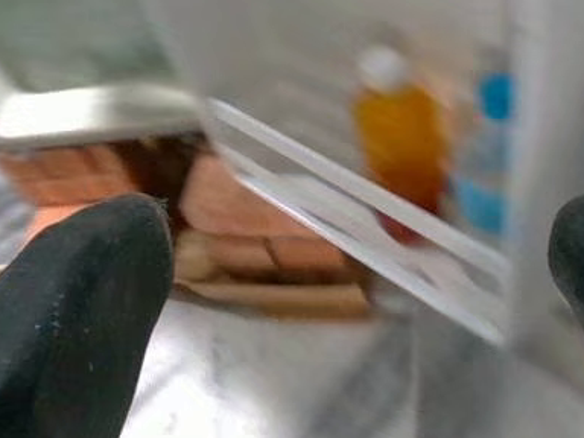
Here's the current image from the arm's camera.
Suppose a sheet of paper hides the photo's left half. Would most of the orange juice bottle at (x=396, y=114) be hidden?
Options: yes | no
no
Facing the lens head-on, would the white cap at (x=382, y=66) be off to your left or right?
Options: left | right
left
